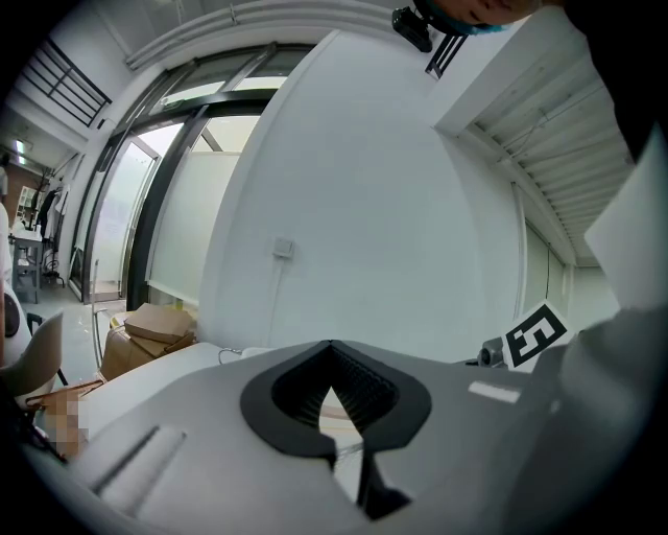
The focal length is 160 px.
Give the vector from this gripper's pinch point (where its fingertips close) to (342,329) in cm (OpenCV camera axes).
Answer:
(4.7, 25.8, 60.9)

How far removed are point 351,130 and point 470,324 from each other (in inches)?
57.29

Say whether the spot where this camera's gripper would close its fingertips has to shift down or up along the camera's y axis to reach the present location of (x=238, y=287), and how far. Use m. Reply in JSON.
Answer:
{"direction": "down", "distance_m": 0.058}

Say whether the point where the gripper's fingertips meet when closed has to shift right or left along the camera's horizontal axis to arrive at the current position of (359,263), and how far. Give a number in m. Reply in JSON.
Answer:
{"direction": "right", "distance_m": 0.127}

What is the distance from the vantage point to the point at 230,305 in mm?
674

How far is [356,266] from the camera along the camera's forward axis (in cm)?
74.3

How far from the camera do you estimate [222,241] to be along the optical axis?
0.681 metres

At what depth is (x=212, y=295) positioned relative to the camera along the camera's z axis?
2.176 feet

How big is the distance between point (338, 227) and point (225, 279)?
605 millimetres

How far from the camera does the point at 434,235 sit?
800mm

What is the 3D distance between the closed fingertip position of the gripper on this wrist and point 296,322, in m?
0.654

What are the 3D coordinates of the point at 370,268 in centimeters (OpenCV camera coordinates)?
(18.7, 1.7, 74.9)

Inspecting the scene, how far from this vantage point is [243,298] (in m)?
0.684

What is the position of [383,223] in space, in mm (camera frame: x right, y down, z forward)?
(267, -213, 770)

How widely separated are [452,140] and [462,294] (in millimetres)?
1206

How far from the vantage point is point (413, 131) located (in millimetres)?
844

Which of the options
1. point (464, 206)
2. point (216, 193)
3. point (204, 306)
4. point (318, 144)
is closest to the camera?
point (204, 306)

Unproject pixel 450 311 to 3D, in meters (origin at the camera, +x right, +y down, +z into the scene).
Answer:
(0.706, 0.282, 0.784)

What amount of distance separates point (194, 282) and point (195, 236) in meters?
0.369

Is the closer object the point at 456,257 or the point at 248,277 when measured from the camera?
the point at 248,277

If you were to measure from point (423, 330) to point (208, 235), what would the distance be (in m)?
1.594

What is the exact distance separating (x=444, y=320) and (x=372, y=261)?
57.2 centimetres

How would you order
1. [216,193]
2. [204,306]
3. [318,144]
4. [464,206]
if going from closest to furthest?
[204,306] < [318,144] < [464,206] < [216,193]

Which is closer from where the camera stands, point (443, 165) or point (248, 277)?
point (248, 277)

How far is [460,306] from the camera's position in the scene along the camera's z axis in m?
0.796

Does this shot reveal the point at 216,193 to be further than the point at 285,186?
Yes

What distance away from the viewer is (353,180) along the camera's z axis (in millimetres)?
769
